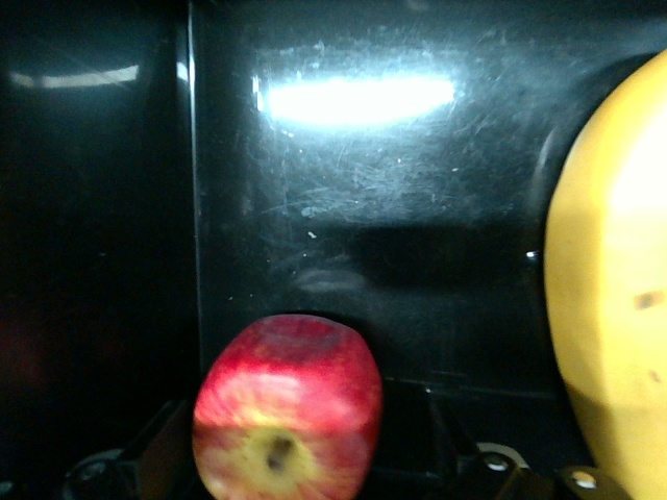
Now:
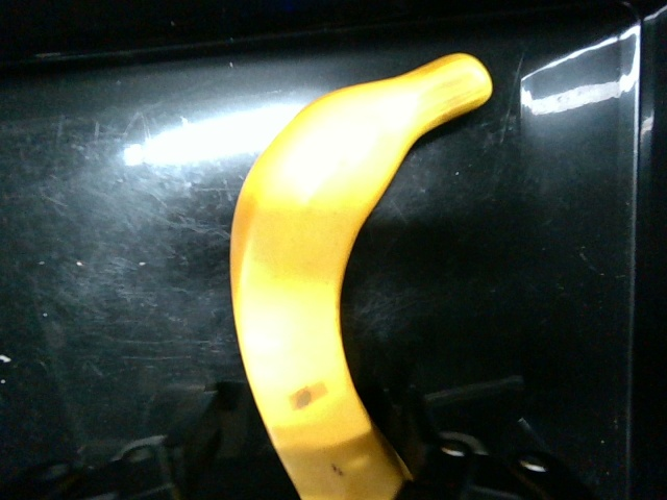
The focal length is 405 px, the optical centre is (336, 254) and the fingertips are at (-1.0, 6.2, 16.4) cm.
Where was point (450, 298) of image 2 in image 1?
out of view
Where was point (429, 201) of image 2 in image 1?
out of view
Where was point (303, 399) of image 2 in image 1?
[645, 302]
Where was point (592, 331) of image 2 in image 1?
out of view
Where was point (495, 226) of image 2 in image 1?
out of view
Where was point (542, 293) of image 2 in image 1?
out of view
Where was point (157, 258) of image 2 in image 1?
[470, 167]
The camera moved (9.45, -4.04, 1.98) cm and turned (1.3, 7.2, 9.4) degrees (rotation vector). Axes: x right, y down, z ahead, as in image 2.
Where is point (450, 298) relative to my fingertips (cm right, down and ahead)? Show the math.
Match in image 1: out of view, so can't triangulate
Depth by eye: about 15.6 cm
Right of the camera = (x - centre x) * depth / focal length = (450 - 336) * 15.6 / 405 = 4.4 cm
Down from the camera = (y - centre y) * depth / focal length = (298 - 254) * 15.6 / 405 = 1.7 cm
From the fingertips = (right, down, depth) - fingertips = (4.4, 1.7, 15.6) - (-1.0, 6.2, 16.4) = (5.4, -4.5, -0.8) cm
Is that point where the fingertips would close? no
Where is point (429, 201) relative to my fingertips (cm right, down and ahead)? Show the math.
Match in image 1: out of view, so can't triangulate
Depth by eye: about 14.9 cm
Right of the camera = (x - centre x) * depth / focal length = (429 - 336) * 14.9 / 405 = 3.4 cm
Down from the camera = (y - centre y) * depth / focal length = (201 - 254) * 14.9 / 405 = -1.9 cm
From the fingertips = (right, down, depth) - fingertips = (3.4, -1.9, 14.9) - (-1.0, 6.2, 16.4) = (4.4, -8.1, -1.5) cm
Is that point where the fingertips would close? no
